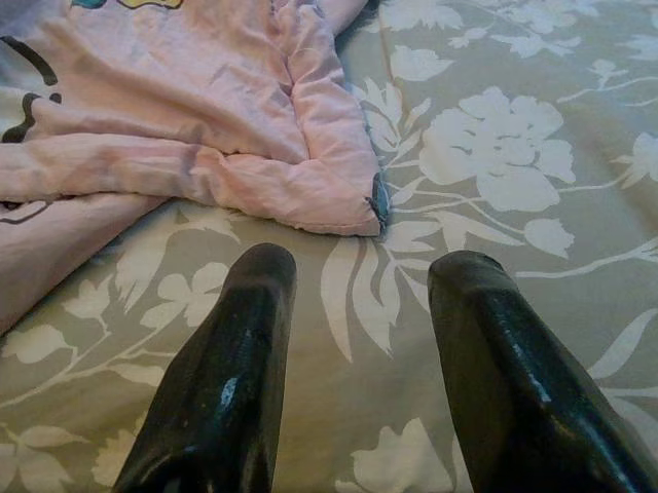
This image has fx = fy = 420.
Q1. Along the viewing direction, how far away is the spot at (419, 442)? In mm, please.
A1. 225 mm

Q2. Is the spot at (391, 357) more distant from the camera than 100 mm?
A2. yes

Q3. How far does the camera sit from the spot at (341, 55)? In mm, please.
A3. 360 mm

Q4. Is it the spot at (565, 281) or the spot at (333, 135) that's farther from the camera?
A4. the spot at (333, 135)

